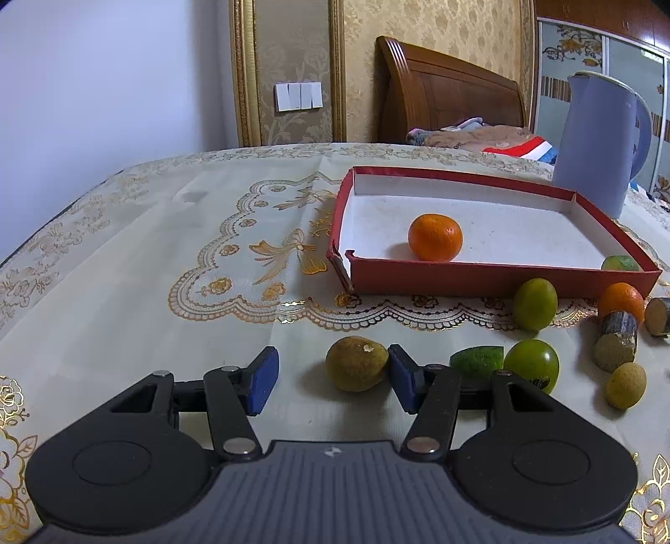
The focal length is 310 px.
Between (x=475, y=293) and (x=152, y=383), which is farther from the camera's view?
(x=475, y=293)

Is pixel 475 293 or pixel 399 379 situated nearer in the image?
pixel 399 379

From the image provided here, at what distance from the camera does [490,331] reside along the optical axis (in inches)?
7.17

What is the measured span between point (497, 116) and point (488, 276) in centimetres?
206.7

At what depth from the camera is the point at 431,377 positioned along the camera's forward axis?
0.102 metres

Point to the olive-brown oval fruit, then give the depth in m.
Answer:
(356, 363), 0.137 m

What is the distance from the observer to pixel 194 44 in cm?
64.4

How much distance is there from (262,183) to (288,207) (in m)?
0.102

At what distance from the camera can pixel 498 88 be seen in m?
1.635

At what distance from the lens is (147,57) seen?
1.897ft

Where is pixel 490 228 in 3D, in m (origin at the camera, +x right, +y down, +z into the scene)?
(0.164, -0.052, 0.293)

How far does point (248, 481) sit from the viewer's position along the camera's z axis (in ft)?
0.159

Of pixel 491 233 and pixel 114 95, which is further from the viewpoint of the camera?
pixel 114 95

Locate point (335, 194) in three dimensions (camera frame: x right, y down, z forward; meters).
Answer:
(0.004, -0.096, 0.355)

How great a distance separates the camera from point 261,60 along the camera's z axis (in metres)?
0.727

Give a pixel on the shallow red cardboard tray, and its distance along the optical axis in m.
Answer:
(461, 278), 0.191 m

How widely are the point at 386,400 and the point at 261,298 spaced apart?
0.111 metres

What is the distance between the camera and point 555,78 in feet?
7.387

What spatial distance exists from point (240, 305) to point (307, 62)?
93.1 centimetres
